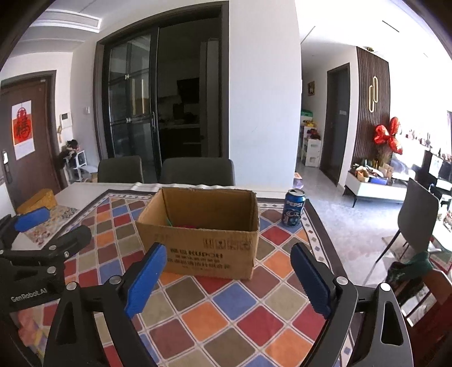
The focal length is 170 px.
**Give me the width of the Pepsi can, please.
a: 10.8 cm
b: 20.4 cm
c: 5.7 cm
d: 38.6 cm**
c

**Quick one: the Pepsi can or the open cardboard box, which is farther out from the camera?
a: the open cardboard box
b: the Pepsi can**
b

